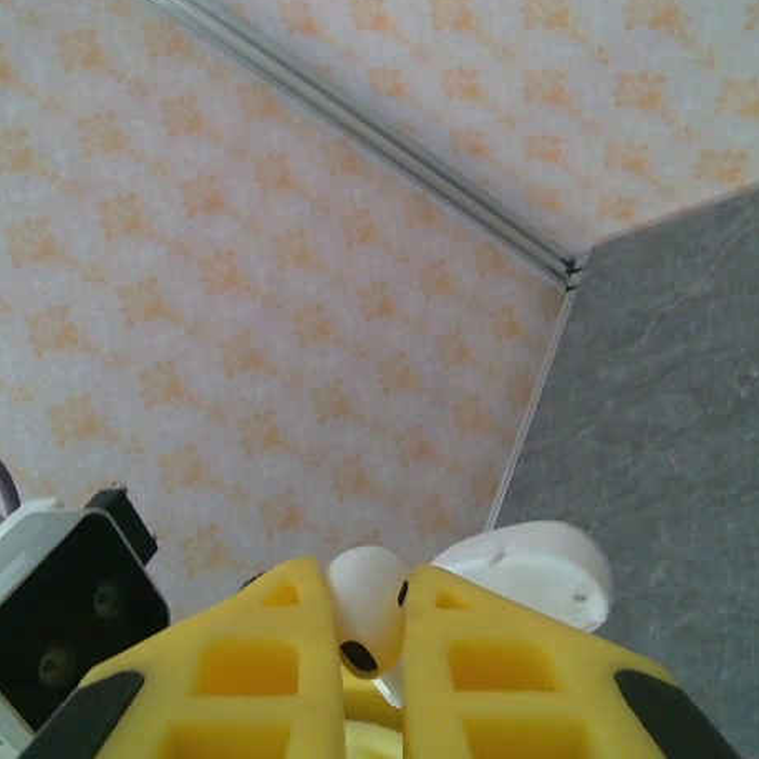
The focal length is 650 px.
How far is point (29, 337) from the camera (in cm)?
65.6
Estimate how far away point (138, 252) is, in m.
0.71
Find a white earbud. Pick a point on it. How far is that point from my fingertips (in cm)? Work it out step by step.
Where the fingertips would meet: pixel (378, 599), depth: about 9.3 cm
White earbud: pixel (367, 575), depth: about 8.5 cm
Forward = object depth - fingertip depth = 8.5 - 9.3 = -0.8 cm
Right of the fingertips: about -0.2 cm
Down from the fingertips: about -0.6 cm
Straight-line distance = sqrt(forward^2 + right^2 + down^2) = sqrt((-0.8)^2 + (-0.2)^2 + (-0.6)^2) = 1.0 cm
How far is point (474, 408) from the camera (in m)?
0.87
